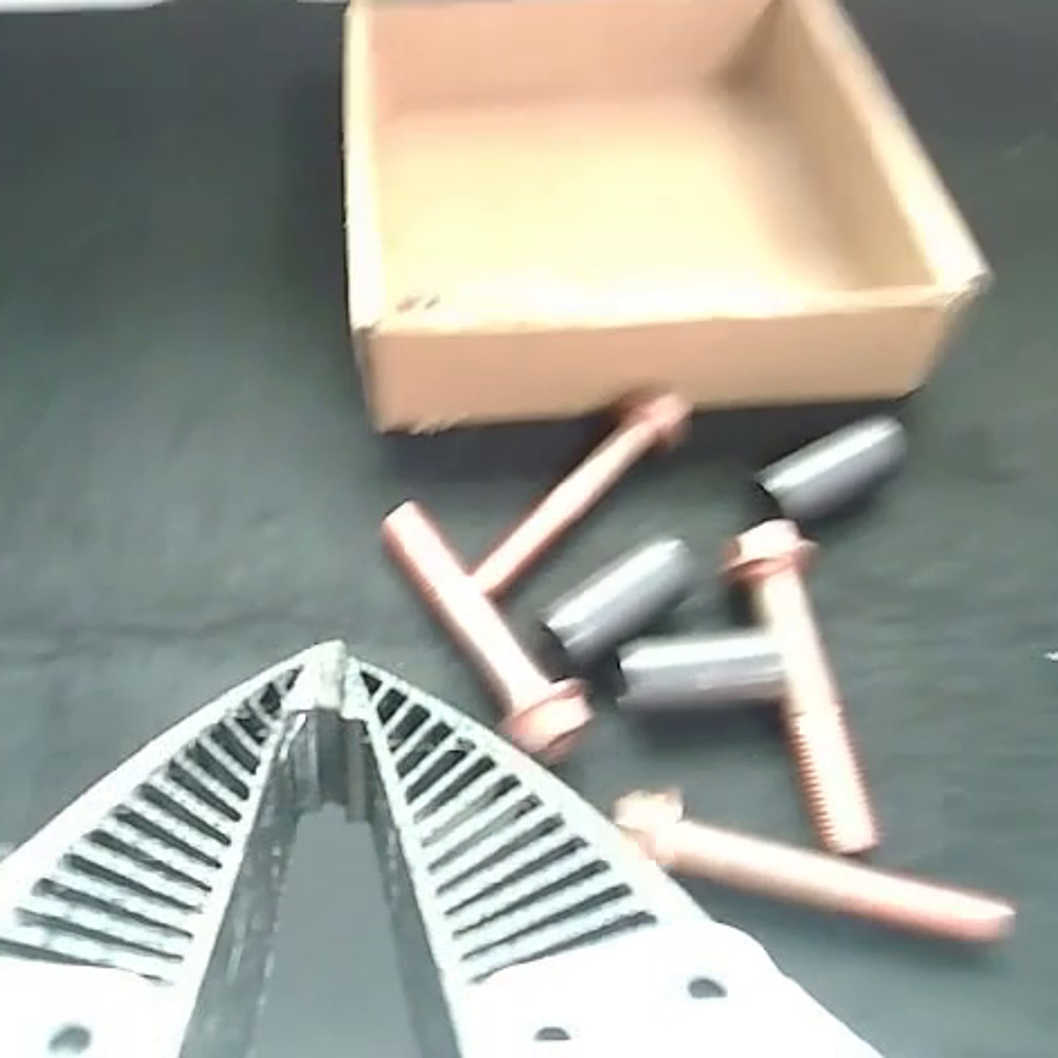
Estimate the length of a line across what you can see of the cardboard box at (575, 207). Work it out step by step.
Real size ≈ 15.7 cm
Endpoints: (348, 217), (947, 193)
Size in pixels = sqrt((947 - 348)^2 + (217 - 193)^2) = 599 px
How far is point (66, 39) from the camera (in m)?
0.386
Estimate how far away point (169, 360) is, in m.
0.291
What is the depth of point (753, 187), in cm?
32.5
